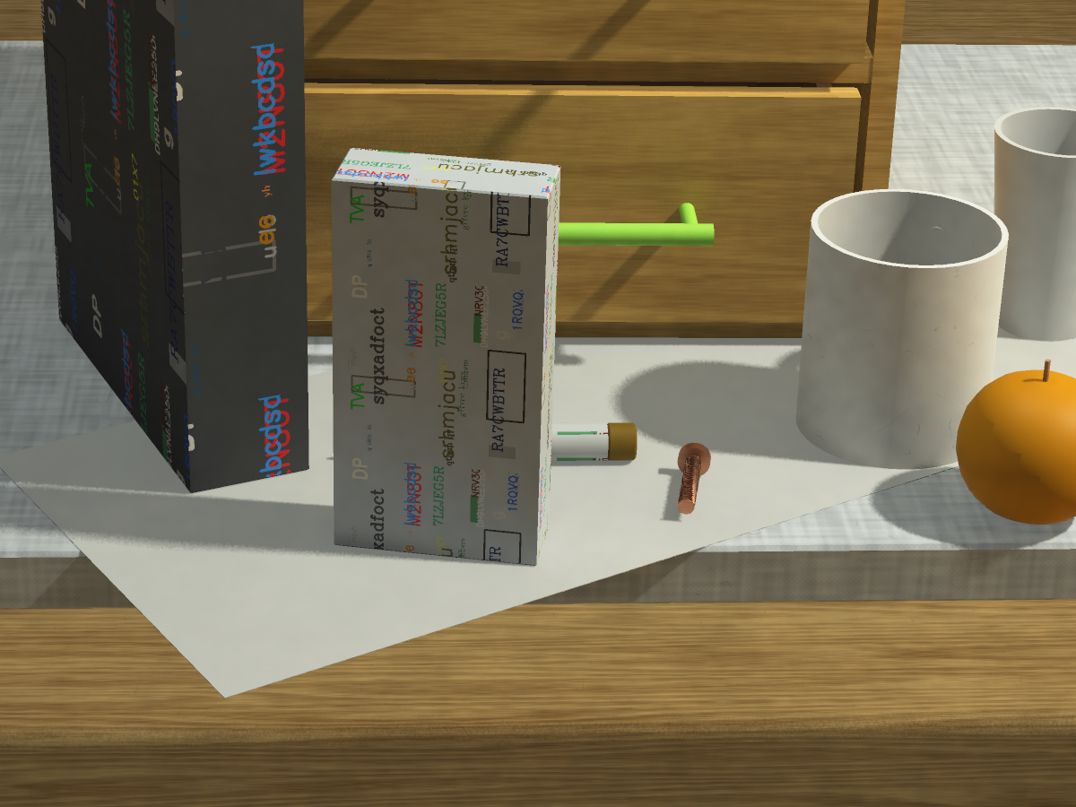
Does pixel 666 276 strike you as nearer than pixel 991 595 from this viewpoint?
No

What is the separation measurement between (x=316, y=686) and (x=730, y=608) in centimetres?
42.0

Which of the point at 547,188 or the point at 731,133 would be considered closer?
the point at 547,188

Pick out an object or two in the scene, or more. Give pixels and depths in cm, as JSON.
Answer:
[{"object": "box", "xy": [443, 353], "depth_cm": 117.8}, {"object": "bolt", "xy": [692, 470], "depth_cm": 127.7}]

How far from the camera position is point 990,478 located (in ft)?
4.06

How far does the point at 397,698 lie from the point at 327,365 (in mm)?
1194

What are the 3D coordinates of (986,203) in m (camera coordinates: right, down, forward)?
(0.257, -0.115, 1.595)

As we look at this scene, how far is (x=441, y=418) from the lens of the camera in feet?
3.91

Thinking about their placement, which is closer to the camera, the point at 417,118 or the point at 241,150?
the point at 241,150

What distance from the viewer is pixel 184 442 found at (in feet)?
4.14

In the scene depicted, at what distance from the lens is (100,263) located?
1334 mm

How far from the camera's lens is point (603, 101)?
1.35m

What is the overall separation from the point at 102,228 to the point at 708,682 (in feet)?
4.46

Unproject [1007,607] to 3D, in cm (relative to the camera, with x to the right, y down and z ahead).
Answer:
(45.8, 19.9, 271.9)

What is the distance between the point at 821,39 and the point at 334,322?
310 mm

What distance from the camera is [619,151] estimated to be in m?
1.36

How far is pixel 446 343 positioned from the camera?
1.18m

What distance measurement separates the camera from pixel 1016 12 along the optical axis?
168.93 inches
